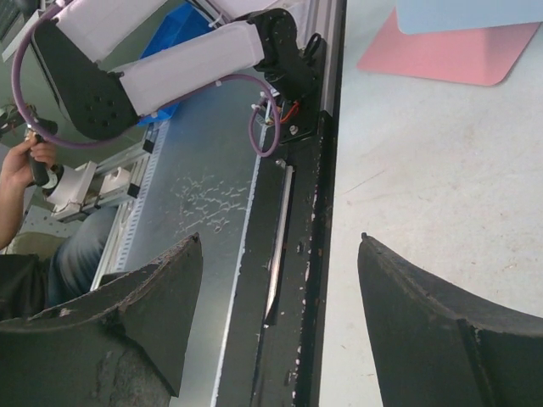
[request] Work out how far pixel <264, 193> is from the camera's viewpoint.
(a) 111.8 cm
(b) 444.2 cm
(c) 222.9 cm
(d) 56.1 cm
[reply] (d) 56.1 cm
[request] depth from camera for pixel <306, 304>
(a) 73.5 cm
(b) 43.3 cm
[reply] (b) 43.3 cm
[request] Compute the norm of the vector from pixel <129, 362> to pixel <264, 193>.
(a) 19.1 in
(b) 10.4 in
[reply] (a) 19.1 in
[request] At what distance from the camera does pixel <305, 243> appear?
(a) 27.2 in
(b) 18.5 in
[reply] (b) 18.5 in
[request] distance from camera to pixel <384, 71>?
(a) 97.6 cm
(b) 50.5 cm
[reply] (b) 50.5 cm
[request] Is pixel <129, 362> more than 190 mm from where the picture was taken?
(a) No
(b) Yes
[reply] (a) No
